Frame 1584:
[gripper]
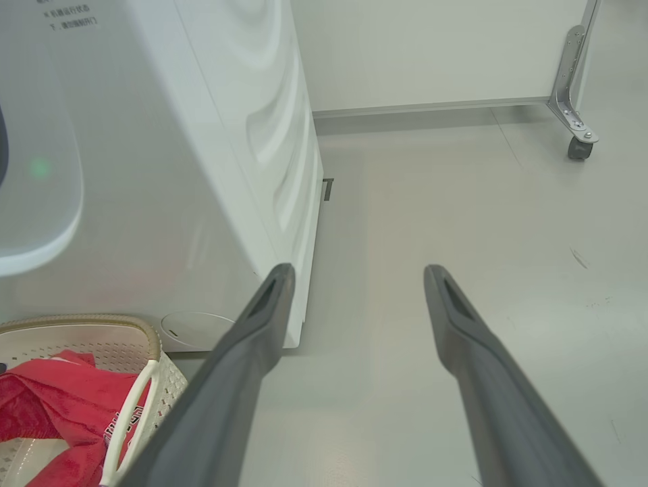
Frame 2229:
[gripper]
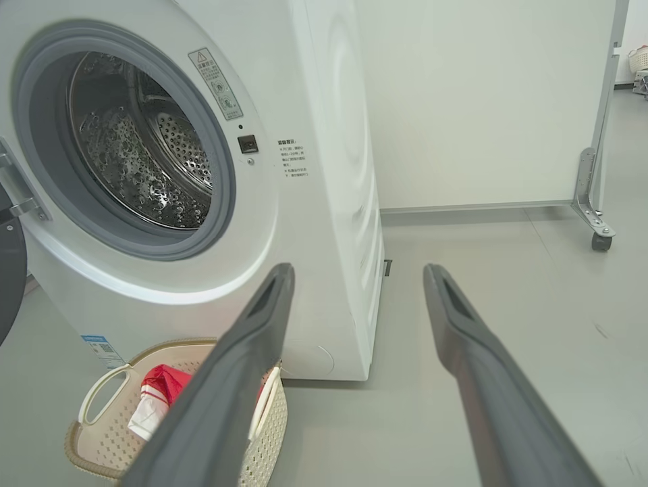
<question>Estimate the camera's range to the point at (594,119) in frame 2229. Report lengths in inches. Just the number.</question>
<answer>32.0</answer>
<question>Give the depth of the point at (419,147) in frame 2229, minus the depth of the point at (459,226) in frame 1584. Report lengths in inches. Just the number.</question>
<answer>12.5</answer>
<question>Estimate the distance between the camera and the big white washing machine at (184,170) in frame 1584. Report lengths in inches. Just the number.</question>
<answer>10.0</answer>
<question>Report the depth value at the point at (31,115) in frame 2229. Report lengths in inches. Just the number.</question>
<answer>18.6</answer>
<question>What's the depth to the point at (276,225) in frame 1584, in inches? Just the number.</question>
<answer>16.0</answer>
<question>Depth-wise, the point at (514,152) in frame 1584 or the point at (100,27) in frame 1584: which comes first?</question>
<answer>point at (100,27) in frame 1584</answer>
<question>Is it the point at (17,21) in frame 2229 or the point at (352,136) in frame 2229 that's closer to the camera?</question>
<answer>point at (17,21) in frame 2229</answer>
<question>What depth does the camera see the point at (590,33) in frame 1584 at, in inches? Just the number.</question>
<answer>26.4</answer>
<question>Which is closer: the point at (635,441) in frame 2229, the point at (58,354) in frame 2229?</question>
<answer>point at (635,441) in frame 2229</answer>
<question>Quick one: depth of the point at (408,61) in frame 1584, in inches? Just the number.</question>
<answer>29.3</answer>
